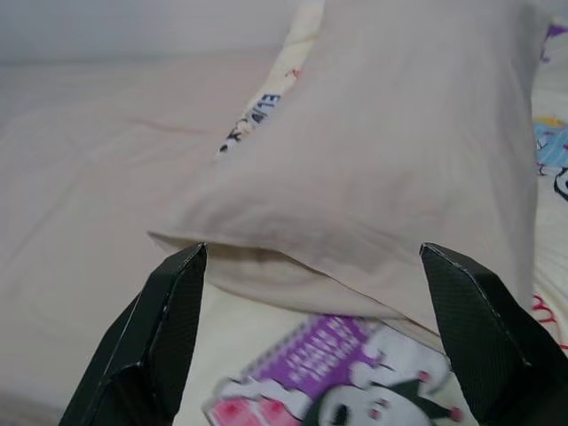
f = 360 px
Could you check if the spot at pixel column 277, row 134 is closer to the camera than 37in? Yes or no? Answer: Yes.
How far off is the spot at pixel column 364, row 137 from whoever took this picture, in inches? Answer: 15.9in.
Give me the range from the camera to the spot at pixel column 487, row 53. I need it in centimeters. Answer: 49.3cm.
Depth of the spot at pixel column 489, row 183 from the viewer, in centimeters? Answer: 37.8cm.
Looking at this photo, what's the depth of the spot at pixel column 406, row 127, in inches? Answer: 16.0in.
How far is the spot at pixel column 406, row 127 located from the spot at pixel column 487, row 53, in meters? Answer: 0.206m.
